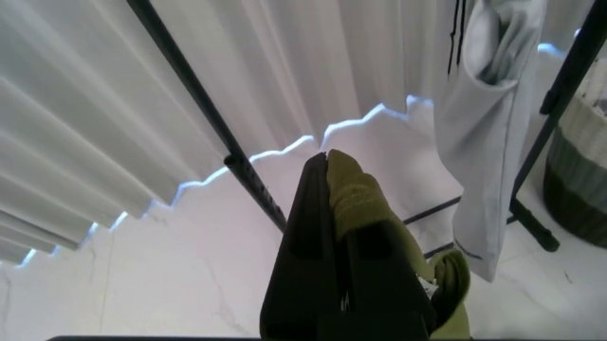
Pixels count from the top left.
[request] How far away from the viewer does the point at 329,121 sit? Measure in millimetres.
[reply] Relative to the camera, the point at 329,121 sits at a depth of 1474 millimetres.
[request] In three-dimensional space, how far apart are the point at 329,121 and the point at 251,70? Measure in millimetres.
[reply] Between the point at 329,121 and the point at 251,70, the distance is 465 millimetres.
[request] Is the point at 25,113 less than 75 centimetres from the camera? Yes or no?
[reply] No.
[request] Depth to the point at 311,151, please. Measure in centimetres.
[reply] The range from the camera to the point at 311,151 is 148.1 centimetres.
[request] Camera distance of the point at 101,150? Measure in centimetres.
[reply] In camera coordinates, the point at 101,150 has a depth of 119.2 centimetres.
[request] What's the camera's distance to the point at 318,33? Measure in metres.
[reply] The depth of the point at 318,33 is 1.118 metres.
